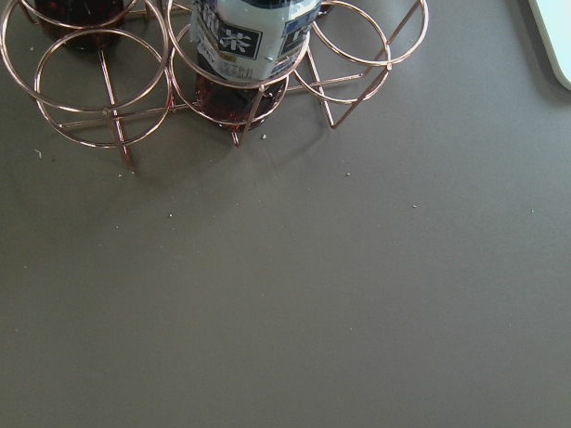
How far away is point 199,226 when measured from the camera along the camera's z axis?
0.35 m

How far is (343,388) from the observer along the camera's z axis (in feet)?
1.15

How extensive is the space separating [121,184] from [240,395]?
0.19m

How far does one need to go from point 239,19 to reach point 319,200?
19.6 centimetres

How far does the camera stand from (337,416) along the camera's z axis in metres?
0.34

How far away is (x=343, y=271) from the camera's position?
367 millimetres

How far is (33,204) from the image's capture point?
32.1cm

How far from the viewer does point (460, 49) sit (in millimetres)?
436

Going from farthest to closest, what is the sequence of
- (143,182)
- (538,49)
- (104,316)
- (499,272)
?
1. (538,49)
2. (499,272)
3. (143,182)
4. (104,316)

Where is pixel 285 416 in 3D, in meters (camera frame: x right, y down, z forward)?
(0.000, 0.158, 0.335)

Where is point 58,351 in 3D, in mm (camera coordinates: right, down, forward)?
(-162, 98, 308)

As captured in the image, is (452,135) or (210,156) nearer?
(210,156)

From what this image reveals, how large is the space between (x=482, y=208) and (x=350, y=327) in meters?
0.17

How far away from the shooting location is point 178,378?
0.32 m

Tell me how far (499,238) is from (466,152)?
0.09m

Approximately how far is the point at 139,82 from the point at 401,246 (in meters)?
0.26

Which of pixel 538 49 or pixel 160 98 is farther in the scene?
pixel 538 49

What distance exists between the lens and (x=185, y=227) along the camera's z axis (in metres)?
0.34

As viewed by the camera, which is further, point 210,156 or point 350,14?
point 350,14

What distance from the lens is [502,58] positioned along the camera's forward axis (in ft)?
1.46

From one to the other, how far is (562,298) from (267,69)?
364 millimetres

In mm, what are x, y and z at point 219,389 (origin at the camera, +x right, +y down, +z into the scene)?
(-50, 134, 328)

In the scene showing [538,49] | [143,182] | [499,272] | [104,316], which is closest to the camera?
[104,316]
